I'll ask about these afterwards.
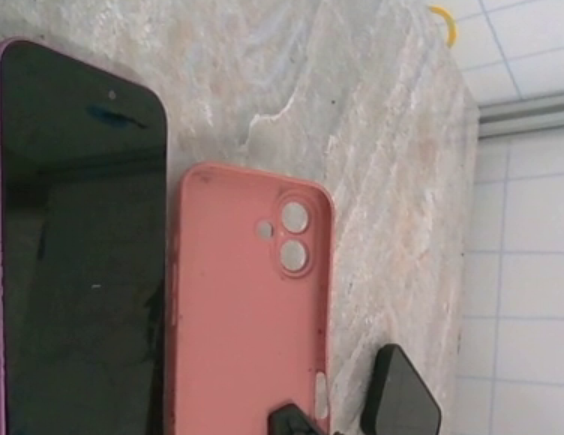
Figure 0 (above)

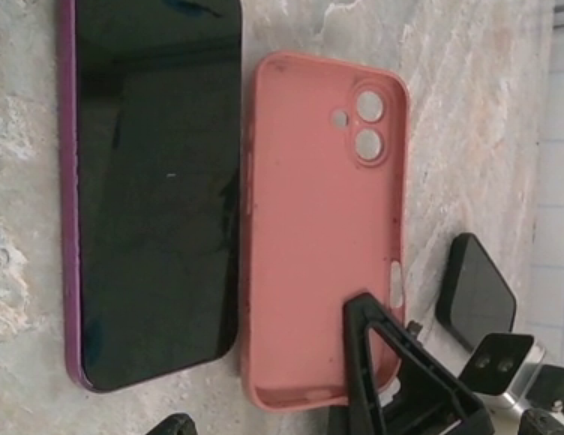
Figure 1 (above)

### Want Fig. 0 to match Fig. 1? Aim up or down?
Down.

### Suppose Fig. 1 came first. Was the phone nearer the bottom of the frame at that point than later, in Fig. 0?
No.

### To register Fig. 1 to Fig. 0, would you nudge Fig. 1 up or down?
Down.

